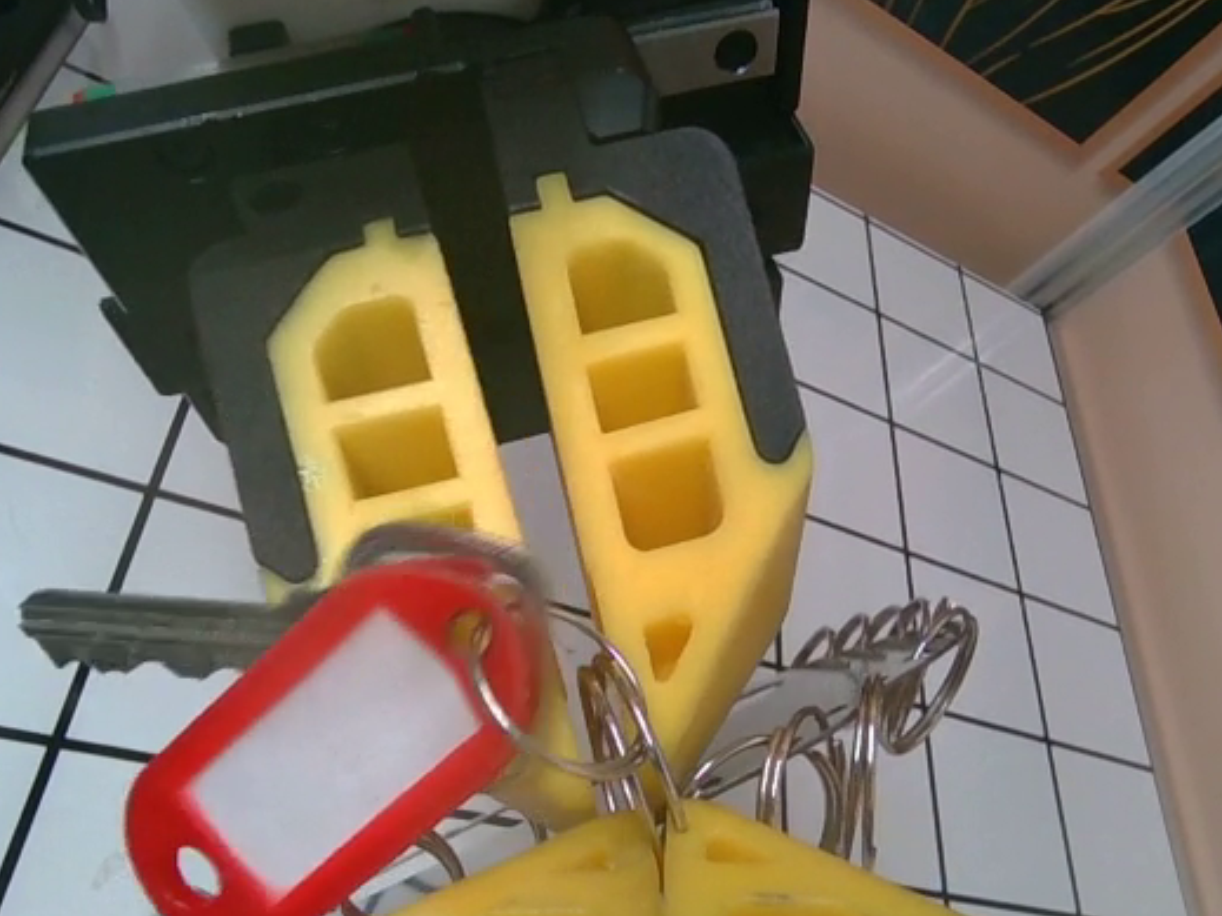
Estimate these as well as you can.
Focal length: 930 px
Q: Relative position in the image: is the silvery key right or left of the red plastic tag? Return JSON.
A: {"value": "left"}
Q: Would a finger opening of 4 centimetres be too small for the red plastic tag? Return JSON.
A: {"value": false}
